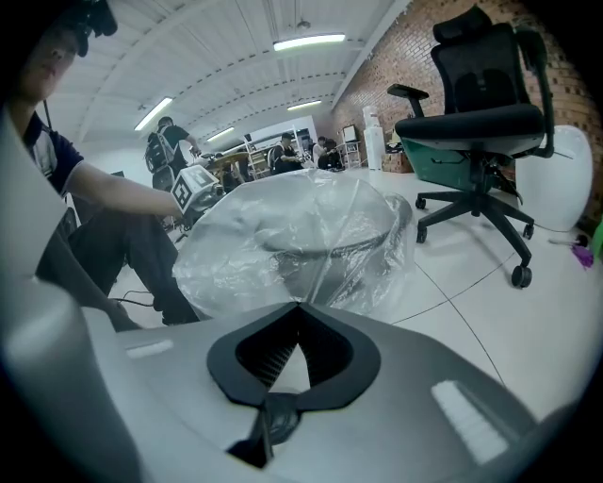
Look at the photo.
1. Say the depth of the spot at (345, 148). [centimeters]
376.5 cm
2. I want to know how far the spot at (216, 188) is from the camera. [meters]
0.282 m
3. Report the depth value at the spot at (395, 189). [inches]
44.9 in
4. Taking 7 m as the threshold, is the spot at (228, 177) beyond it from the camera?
No
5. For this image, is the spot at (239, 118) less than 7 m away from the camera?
Yes
